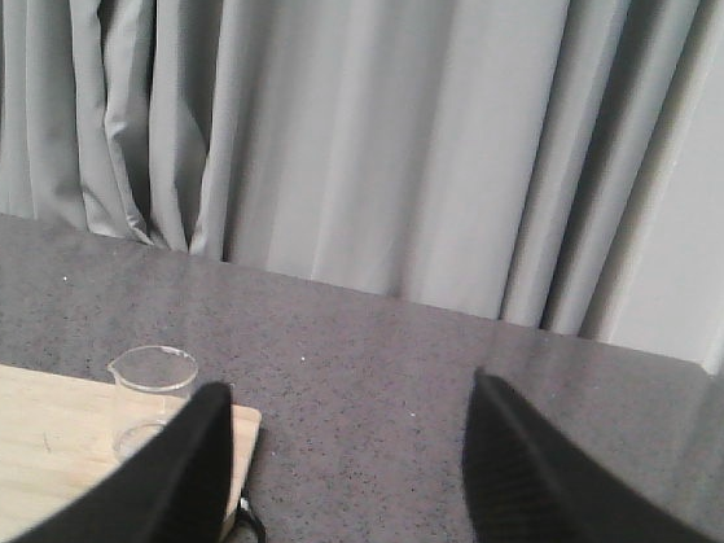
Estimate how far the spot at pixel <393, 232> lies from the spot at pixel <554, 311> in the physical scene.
8.8 inches
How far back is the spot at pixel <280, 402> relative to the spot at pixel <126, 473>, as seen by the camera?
17.4 inches
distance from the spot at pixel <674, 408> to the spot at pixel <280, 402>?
15.9 inches
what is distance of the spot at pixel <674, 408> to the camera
25.7 inches
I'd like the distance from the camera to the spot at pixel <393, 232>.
29.9 inches
